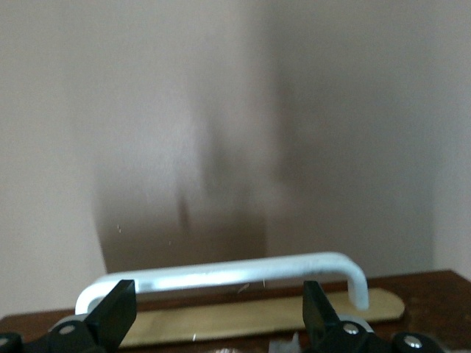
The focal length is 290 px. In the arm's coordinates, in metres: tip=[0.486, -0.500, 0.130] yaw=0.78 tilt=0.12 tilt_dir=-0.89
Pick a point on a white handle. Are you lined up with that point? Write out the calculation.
White handle: at (243, 273)
Going straight down, the gripper lands at: (220, 281)
Offset right in the image ≈ 0.014 m
Offset up in the image ≈ 0.004 m
Image right, in the arm's axes = (cos(yaw), sin(yaw)) = (cos(0.78), sin(0.78)) = (0.711, 0.703)
Image up, in the arm's axes = (-sin(yaw), cos(yaw)) = (-0.703, 0.711)
Move = offset right × image right + offset up × image up = 0.014 × (0.711, 0.703) + 0.004 × (-0.703, 0.711) = (0.007, 0.013) m
New position = tip + move = (0.486, -0.500) + (0.007, 0.013) = (0.493, -0.487) m
Length of the move = √(0.007² + 0.013²) = 0.015 m
Lined up (within 0.02 m)? 0.015 < 0.02, so yes
